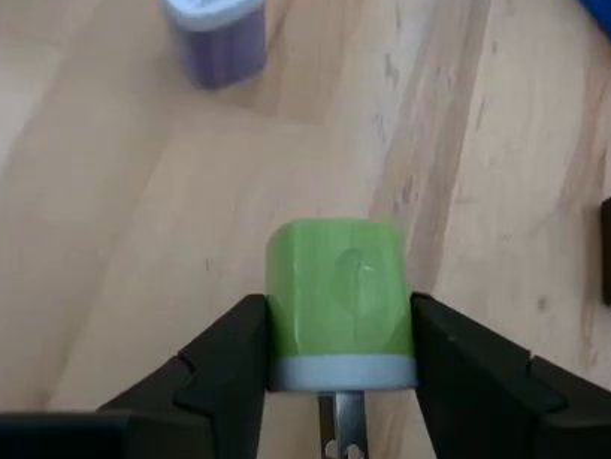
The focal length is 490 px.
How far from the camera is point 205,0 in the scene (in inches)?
5.30

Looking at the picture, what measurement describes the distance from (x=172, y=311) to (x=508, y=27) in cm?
15.6

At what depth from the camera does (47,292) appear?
137mm

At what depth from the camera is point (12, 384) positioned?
127 millimetres

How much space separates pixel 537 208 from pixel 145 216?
4.82 inches

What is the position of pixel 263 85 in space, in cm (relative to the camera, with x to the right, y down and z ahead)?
(-1.4, -4.9, 16.6)

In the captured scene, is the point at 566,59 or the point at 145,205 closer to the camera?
the point at 145,205

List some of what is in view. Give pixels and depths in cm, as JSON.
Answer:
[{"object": "green-white charger plug", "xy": [339, 307], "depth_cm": 9.4}, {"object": "metal prongs", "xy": [339, 446], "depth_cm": 8.9}]

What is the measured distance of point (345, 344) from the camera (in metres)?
0.09

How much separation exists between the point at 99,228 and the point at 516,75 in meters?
0.15

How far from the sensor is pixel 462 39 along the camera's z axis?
0.18 metres

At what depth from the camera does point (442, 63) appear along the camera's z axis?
17.4cm

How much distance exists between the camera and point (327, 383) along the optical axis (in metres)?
0.09

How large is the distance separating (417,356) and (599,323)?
0.08 metres

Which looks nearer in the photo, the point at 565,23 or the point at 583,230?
the point at 583,230

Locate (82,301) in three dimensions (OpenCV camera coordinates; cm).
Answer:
(-6.4, 2.1, 13.6)

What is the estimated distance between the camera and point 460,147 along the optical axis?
0.531 ft

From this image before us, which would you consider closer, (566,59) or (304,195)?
(304,195)
